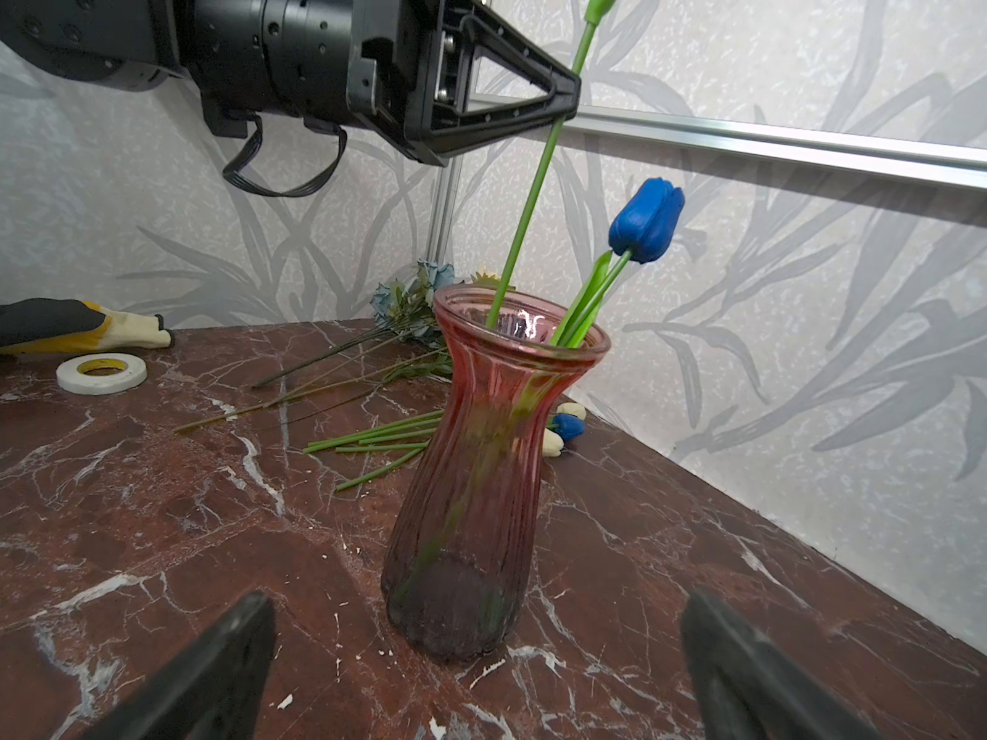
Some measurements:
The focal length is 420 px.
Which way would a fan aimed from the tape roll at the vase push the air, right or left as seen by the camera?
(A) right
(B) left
(A) right
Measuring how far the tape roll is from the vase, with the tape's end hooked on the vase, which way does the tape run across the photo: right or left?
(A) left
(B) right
(A) left
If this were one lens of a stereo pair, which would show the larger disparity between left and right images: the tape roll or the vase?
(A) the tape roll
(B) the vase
(B) the vase
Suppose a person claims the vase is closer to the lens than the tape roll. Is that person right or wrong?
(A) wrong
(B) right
(B) right
